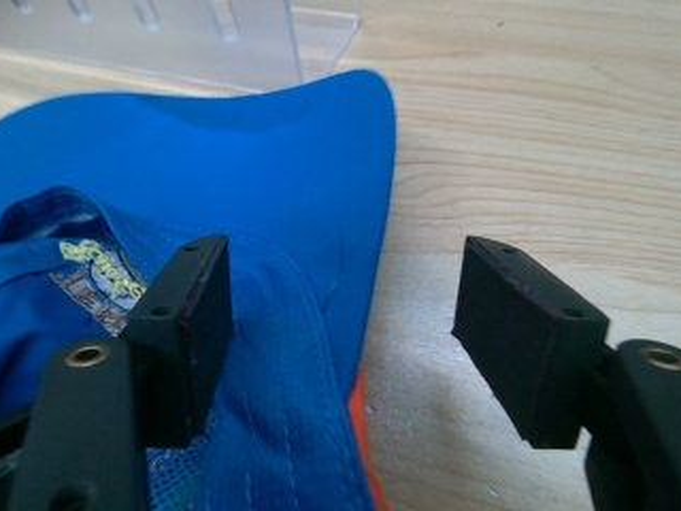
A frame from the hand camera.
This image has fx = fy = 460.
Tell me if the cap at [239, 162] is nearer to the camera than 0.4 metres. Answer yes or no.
Yes.
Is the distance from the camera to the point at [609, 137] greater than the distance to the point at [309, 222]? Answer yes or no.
Yes.
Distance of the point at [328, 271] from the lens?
0.130 metres.
